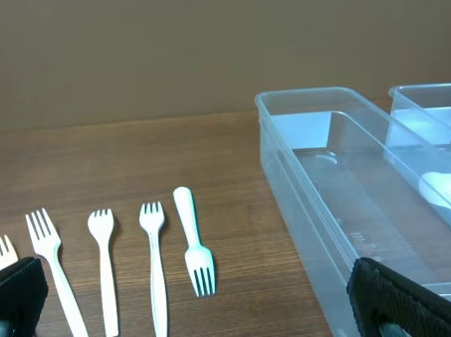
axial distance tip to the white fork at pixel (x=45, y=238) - 8.3 inches
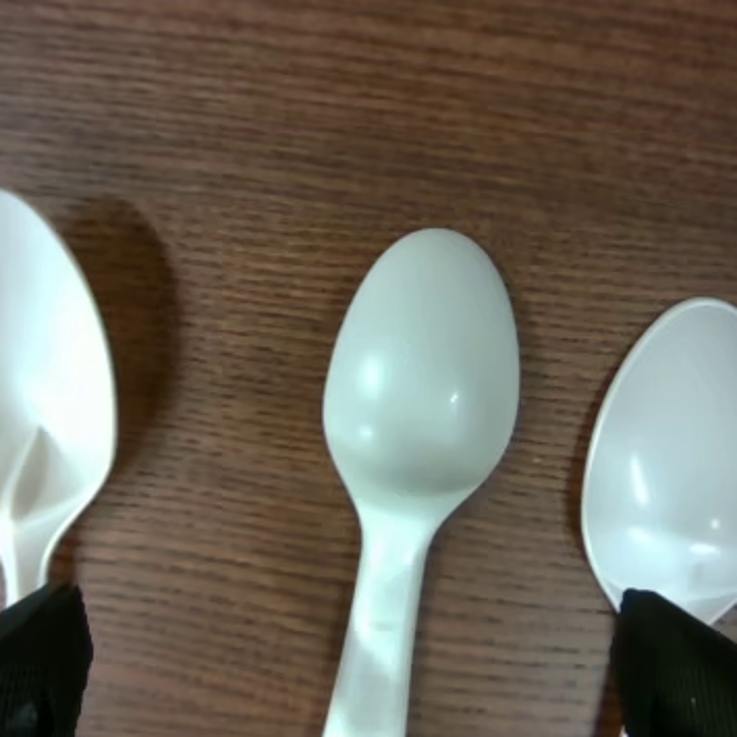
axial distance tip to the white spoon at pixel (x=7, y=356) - 1.3 inches
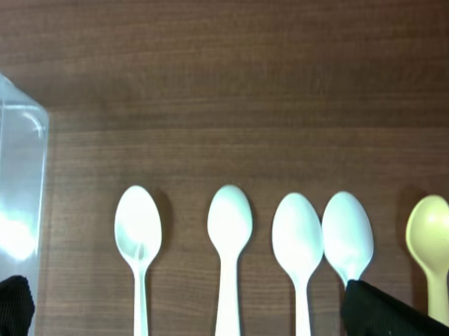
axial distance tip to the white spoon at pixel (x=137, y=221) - 5.5 inches
